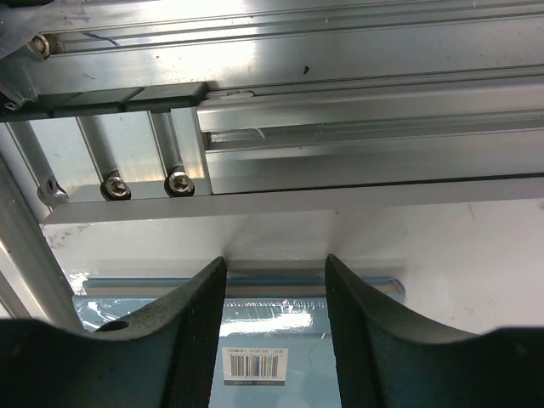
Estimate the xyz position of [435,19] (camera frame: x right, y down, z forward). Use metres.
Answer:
(0.052, -0.062, 0.109)

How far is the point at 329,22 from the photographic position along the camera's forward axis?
11.0 cm

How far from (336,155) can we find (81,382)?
0.11 m

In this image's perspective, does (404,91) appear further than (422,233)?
No

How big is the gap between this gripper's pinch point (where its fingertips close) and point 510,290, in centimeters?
11.2

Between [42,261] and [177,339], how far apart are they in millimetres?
114

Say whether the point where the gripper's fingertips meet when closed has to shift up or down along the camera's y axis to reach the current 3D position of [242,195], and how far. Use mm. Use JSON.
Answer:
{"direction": "up", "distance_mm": 23}

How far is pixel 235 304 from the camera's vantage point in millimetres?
138

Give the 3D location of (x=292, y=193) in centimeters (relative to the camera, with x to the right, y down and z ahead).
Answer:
(0.6, -0.5, 13.7)

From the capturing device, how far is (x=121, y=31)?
11.2 centimetres

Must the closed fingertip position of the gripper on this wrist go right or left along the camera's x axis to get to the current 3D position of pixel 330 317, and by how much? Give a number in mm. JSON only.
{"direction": "right", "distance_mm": 22}

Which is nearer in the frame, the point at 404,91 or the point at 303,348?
the point at 404,91

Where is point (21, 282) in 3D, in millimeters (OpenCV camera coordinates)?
(-119, 36, 154)

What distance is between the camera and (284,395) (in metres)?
0.17

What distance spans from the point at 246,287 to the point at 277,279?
0.55 inches

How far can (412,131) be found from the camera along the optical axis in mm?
124

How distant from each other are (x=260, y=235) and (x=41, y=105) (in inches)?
3.78

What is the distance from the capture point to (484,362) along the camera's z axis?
0.124ft

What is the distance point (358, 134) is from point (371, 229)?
0.04m

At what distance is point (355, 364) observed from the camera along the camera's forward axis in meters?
0.09

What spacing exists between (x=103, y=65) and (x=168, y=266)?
82mm

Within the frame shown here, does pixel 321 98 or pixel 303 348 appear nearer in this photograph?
pixel 321 98

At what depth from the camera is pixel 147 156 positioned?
0.427 ft

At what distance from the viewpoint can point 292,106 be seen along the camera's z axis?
120 millimetres

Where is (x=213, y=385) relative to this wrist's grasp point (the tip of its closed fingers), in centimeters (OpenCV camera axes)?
(-3.0, 7.0, 1.4)
